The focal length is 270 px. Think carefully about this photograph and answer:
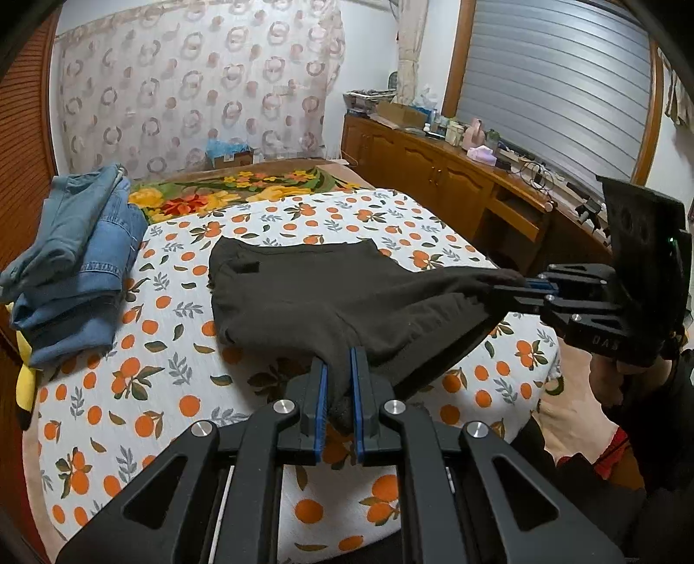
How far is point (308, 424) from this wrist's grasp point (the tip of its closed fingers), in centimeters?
5.9

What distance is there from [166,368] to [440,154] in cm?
161.4

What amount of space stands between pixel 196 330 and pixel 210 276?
0.235 ft

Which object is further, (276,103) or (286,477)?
(276,103)

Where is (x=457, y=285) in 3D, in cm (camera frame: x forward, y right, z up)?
(17.4, 8.1, 0.4)

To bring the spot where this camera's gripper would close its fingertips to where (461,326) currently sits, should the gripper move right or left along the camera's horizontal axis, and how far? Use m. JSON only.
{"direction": "right", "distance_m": 0.074}

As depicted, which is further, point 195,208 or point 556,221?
point 195,208

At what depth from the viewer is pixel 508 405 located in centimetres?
22.0

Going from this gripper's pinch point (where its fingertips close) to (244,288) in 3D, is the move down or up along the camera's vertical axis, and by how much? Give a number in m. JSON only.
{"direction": "up", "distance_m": 0.038}

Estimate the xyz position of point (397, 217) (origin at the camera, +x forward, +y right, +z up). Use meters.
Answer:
(0.472, 0.105, 0.137)

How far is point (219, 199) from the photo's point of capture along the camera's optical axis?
1010mm

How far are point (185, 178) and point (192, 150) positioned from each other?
2.296 feet

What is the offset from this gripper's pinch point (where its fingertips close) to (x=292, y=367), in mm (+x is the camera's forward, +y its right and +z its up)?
(102, -42, -34)

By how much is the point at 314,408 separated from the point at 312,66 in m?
2.276

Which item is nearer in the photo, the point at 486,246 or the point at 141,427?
the point at 141,427

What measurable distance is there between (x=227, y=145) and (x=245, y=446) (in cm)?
208.4

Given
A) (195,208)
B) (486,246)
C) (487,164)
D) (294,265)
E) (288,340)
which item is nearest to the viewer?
(288,340)

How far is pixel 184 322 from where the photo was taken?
24.7 centimetres

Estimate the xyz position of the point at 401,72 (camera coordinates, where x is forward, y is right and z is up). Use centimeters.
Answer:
(155.0, 48.0, 173.2)

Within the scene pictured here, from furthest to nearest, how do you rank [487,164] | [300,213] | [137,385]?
[487,164] > [300,213] > [137,385]

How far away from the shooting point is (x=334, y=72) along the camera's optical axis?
1.617 m

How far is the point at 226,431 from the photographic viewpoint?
6.6cm

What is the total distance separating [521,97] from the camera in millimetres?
1061

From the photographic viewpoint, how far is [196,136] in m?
1.522

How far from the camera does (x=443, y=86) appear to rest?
145.5 centimetres

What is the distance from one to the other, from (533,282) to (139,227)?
0.490 metres

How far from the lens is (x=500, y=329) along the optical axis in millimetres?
300
